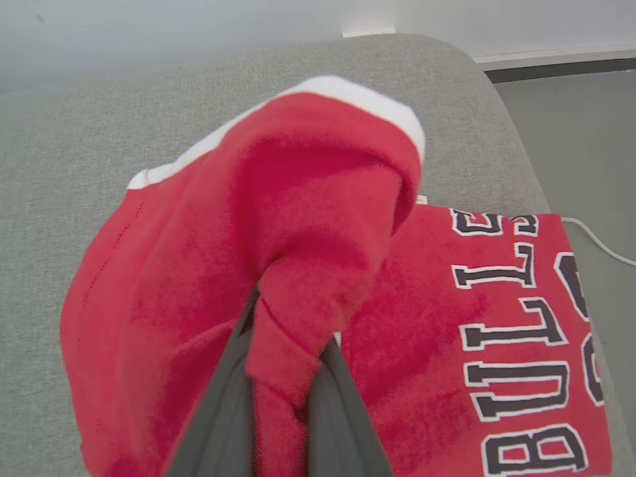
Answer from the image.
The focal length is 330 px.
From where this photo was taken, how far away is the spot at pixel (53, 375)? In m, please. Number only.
0.173
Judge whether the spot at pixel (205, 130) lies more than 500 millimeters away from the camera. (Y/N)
N.
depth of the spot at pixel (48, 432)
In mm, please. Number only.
165
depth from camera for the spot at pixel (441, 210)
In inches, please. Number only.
8.4
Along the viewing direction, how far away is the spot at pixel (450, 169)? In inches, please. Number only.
9.9
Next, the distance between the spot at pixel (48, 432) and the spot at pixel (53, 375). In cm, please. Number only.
3.1
